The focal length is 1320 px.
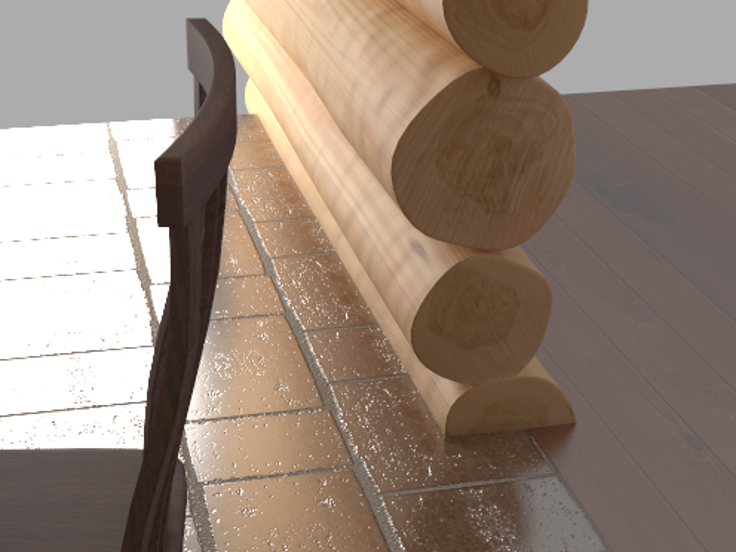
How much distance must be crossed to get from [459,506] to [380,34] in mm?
1131

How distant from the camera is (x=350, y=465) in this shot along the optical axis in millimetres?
2981

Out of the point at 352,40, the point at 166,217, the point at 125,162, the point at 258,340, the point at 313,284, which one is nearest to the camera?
the point at 166,217

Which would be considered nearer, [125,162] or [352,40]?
[352,40]

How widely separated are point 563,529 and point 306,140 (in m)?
1.67

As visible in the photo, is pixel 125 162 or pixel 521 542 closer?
pixel 521 542

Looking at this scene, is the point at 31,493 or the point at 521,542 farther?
the point at 521,542

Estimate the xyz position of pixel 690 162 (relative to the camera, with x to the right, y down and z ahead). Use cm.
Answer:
(118, -41, 493)

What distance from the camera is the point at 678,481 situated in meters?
2.95

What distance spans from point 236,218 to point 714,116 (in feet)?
7.19

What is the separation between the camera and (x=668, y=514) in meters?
2.83

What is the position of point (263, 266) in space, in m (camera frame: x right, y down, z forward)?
(-0.32, -0.03, 4.00)

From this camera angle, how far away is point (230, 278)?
391 cm

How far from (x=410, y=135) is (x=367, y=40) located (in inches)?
20.0

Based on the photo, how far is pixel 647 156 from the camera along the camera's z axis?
4.98 meters

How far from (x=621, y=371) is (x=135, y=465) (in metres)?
2.23

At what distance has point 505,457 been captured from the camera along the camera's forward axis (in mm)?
3025

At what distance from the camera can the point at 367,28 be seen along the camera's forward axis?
3.24m

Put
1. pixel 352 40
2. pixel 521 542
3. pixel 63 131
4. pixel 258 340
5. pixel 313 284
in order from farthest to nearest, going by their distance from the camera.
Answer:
pixel 63 131, pixel 313 284, pixel 258 340, pixel 352 40, pixel 521 542

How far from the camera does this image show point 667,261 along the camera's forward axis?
4.08 m

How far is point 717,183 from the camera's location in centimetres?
473

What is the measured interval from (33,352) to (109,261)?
24.2 inches

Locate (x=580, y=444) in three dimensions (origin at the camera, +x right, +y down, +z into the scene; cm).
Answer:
(50, 39, 309)
